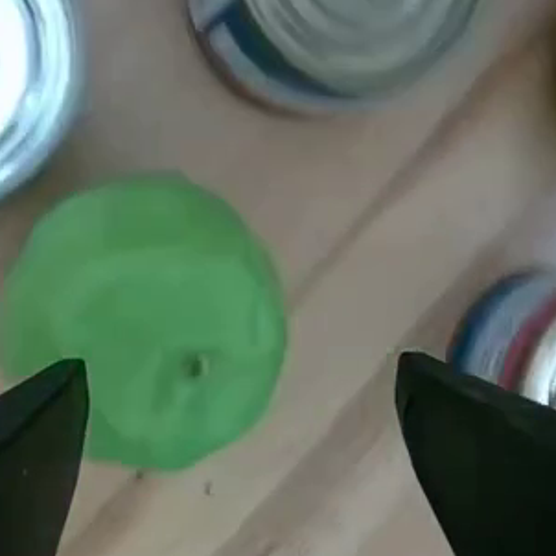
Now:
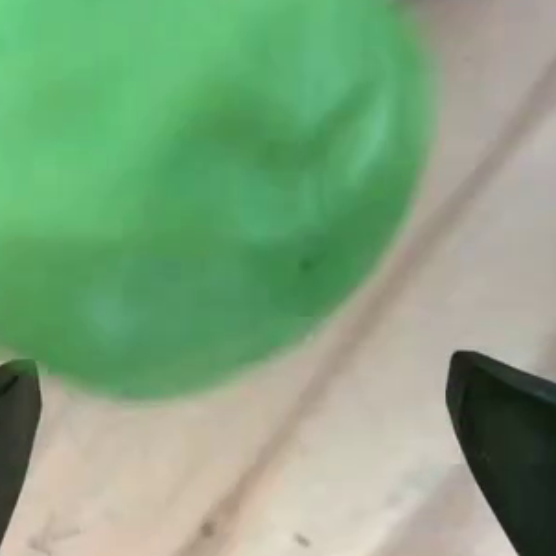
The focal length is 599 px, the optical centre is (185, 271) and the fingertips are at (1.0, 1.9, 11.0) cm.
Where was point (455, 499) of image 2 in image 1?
[324, 467]
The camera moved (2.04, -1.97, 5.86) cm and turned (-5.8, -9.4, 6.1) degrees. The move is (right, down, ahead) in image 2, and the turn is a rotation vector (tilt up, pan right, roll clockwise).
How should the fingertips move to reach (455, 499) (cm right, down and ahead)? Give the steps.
Match in image 1: (324, 467)
Lens distortion: small
With the camera's turn undone = (324, 467) rotated by (5.8, 9.4, -6.1) degrees = (445, 389)
Shift in y = 389 − 499 = -110 px
Pixels from centre = 389 − 271 = 118 px
Depth = (focal length × move down − pixels from centre × move ahead) ÷ shift = (599 × (-1.97) − 118 × 5.86) ÷ (-110) = (-1180.03 − 691.48) ÷ (-110) = -1871.51 ÷ (-110) = 17.0 cm
Right of the camera = (x − centre x) × depth ÷ focal length = (455 − 185) × 17.0 ÷ 599 = 7.7 cm
Down from the camera = (y − centre y) × depth ÷ focal length = (499 − 271) × 17.0 ÷ 599 = 6.5 cm
From the fingertips = (right, down, depth) − fingertips = (7.7, 6.5, 17.0) − (1.0, 1.9, 11.0) = (6.7, 4.6, 6.0) cm
Is that point where the fingertips would close? no
